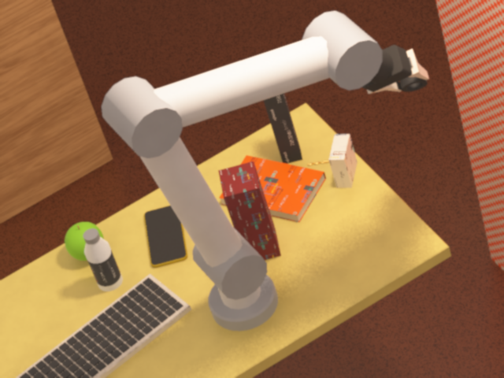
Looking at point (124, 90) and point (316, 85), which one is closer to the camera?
point (124, 90)

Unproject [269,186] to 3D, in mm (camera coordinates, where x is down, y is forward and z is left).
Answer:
(-5, 4114, -35)

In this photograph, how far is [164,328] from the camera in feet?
12.910

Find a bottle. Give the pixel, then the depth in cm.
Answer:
[101,261], 398.4 cm

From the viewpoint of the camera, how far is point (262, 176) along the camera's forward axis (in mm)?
4139

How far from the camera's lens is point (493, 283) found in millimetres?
4849

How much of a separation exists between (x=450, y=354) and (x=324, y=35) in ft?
4.435

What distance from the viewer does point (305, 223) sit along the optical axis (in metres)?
4.051

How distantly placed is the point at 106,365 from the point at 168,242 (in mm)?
317

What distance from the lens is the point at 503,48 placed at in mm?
4131

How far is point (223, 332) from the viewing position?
12.807 ft

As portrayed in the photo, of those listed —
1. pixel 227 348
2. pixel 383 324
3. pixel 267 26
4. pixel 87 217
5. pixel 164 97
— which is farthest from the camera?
pixel 267 26

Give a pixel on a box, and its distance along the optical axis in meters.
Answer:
[250, 209], 3.905 meters

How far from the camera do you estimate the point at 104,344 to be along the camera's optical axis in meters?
3.928

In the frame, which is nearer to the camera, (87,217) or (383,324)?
(383,324)

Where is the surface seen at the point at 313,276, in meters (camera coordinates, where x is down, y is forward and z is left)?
(0.166, 3.951, -0.116)

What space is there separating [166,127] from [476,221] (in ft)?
5.421

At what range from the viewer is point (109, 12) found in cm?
586.0

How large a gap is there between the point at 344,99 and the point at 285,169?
4.216 ft
